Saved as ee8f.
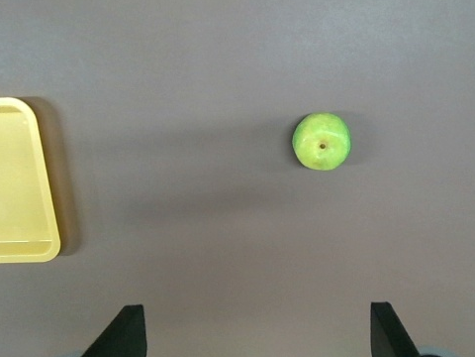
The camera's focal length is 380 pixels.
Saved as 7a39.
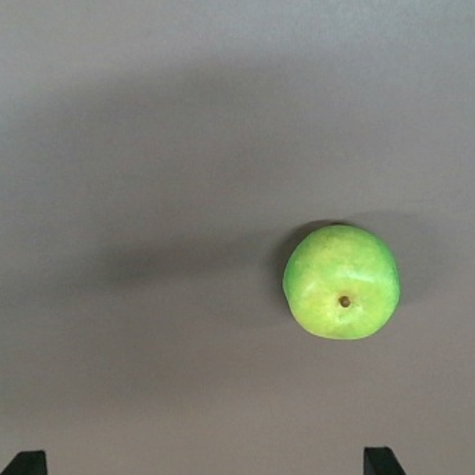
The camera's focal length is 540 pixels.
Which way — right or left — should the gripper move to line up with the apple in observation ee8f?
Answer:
right
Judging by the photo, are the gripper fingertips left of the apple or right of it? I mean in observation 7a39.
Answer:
left
